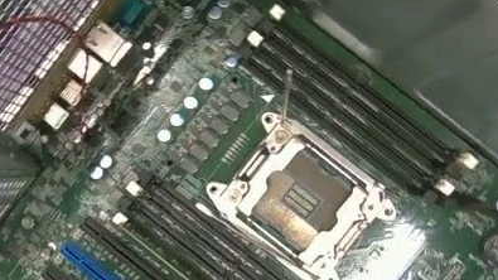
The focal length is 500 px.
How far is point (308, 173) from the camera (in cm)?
31.0
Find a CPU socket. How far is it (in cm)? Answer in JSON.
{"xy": [303, 203], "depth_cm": 31.1}
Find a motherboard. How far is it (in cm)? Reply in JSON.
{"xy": [241, 182], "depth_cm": 31.4}
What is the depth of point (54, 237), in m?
0.33
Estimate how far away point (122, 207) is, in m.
0.30
